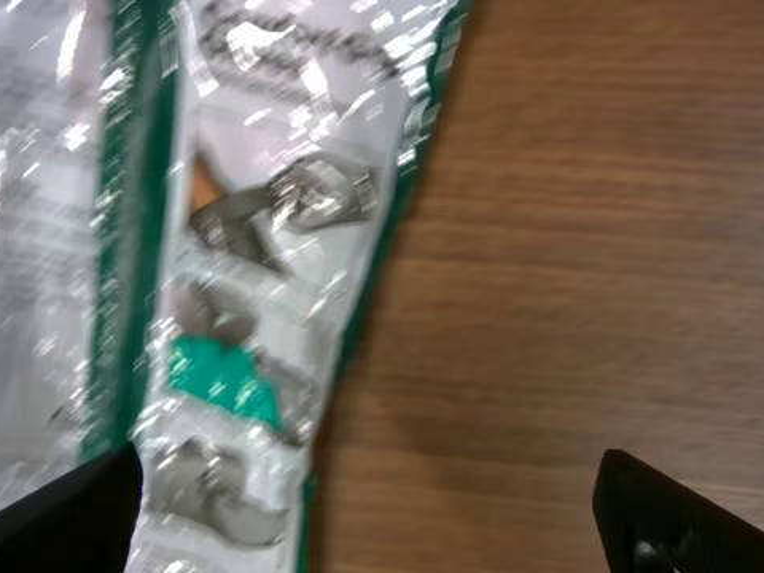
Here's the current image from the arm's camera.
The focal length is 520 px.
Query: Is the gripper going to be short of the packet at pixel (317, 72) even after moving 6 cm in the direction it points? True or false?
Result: True.
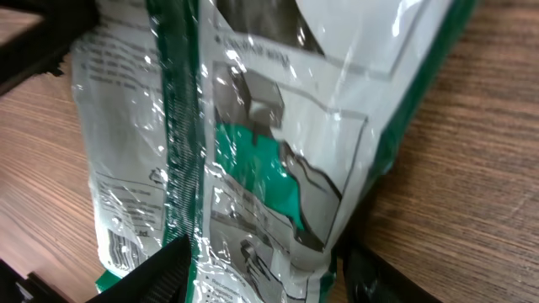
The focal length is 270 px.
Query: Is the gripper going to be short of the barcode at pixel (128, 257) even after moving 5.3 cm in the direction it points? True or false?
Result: False.
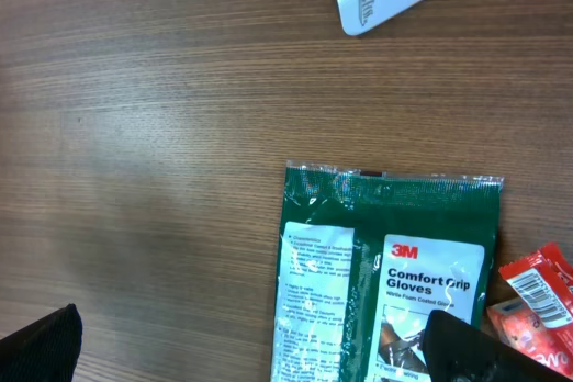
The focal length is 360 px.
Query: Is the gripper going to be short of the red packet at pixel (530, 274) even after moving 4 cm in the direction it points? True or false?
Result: True.
